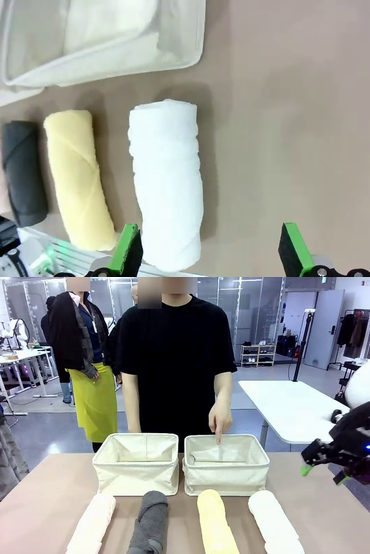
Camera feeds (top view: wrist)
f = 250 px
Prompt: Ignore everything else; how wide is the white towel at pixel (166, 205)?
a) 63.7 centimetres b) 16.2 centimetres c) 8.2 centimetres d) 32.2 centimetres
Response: c

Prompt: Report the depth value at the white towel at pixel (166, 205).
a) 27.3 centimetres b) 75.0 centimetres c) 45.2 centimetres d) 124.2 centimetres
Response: a

